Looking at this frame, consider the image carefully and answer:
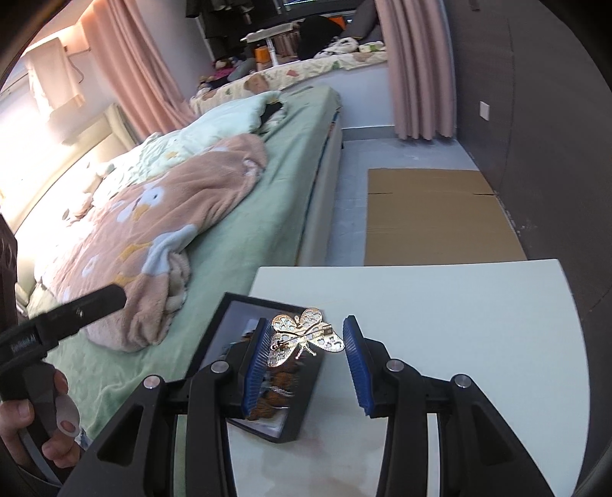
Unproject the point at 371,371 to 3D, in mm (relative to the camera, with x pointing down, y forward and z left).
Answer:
(39, 76, -24)

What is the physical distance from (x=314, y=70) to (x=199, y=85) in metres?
1.172

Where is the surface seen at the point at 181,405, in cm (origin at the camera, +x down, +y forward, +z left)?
(4.9, 6.1, 4.2)

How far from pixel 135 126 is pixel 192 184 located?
6.628 feet

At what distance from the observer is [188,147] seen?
27.10 inches

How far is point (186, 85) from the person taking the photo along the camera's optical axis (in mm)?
1413

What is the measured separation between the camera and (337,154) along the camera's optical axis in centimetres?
108.7

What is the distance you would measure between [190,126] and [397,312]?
103.3 centimetres

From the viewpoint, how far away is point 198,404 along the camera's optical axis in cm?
5.6

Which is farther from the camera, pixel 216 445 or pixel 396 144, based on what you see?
pixel 396 144

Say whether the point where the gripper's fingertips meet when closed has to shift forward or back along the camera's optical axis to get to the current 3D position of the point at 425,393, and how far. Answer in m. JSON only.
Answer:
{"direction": "back", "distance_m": 0.070}

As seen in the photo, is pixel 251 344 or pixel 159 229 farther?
pixel 159 229

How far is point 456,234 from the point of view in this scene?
799 millimetres

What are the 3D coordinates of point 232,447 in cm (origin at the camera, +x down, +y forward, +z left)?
(19.0, 17.7, 7.5)

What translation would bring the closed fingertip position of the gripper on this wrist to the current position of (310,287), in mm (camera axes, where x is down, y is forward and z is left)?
(-5, 155, -4)

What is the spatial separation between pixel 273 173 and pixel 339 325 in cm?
39.5

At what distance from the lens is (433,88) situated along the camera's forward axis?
97.0cm

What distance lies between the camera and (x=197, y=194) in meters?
0.436

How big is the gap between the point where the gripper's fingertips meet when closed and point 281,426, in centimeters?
8.4

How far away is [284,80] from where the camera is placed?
1.239 meters

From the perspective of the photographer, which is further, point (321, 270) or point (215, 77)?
point (215, 77)

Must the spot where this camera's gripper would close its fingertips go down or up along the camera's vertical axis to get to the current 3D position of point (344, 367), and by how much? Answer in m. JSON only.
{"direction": "down", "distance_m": 0.067}

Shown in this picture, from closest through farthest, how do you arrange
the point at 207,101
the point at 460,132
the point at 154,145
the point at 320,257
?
the point at 320,257
the point at 154,145
the point at 460,132
the point at 207,101

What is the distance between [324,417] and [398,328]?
4.55 inches

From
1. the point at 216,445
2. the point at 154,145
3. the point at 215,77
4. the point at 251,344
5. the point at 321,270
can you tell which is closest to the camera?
the point at 216,445

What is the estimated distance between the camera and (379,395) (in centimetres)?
6.6

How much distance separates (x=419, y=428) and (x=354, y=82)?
168.5 cm
